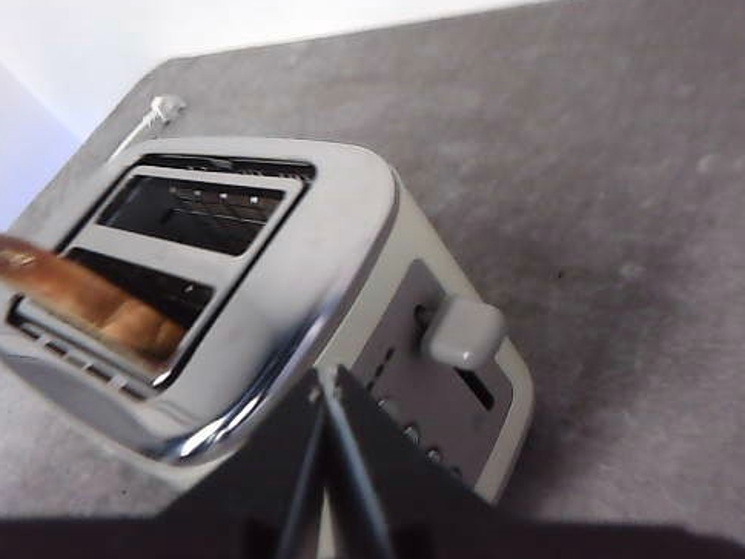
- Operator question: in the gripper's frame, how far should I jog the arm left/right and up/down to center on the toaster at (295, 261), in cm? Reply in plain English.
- In the gripper's own frame, pointing the fingers straight at the toaster at (295, 261) calls for a shift of 1.2 cm to the left and 2.4 cm down.
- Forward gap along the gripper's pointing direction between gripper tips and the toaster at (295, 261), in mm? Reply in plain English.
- Along where the gripper points, the separation between its tips and the toaster at (295, 261) is 132 mm.
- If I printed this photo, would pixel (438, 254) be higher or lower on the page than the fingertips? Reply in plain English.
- In the photo, pixel (438, 254) appears higher than the fingertips.
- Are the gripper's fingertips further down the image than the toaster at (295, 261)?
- Yes.
